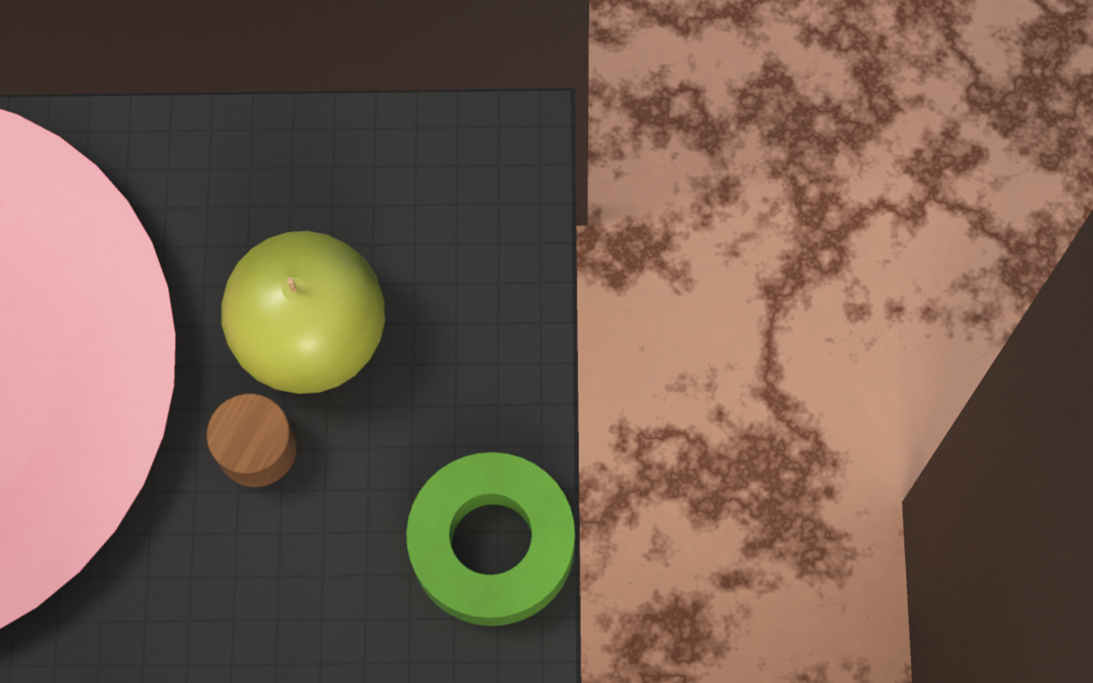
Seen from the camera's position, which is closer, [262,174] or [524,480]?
[524,480]

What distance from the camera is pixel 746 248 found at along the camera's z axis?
5.788ft

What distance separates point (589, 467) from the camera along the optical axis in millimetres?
1711

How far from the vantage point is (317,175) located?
0.880 m

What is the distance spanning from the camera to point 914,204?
5.817 ft

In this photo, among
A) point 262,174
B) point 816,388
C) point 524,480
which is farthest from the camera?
point 816,388

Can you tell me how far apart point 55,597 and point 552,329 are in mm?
223

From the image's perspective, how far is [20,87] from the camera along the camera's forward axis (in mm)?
1495

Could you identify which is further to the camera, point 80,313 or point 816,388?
point 816,388

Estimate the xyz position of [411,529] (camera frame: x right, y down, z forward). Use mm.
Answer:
(-52, 73, 816)

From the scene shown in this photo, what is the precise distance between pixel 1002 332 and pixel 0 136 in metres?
1.058

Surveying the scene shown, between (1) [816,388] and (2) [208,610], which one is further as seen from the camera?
(1) [816,388]

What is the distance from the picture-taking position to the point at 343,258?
815mm

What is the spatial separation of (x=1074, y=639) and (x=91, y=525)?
1.789 ft

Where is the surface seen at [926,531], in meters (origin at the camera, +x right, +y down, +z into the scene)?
(0.284, 0.142, 1.582)

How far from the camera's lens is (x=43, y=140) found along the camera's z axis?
0.868 metres

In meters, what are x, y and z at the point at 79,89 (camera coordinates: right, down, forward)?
(-0.331, -0.179, 1.499)

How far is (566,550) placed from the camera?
812 mm

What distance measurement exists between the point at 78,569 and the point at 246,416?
87mm

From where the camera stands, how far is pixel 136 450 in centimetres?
83.0

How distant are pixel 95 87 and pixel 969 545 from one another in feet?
2.245

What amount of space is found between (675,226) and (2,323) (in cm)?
97.3

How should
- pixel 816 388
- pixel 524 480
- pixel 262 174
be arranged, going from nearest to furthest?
pixel 524 480
pixel 262 174
pixel 816 388
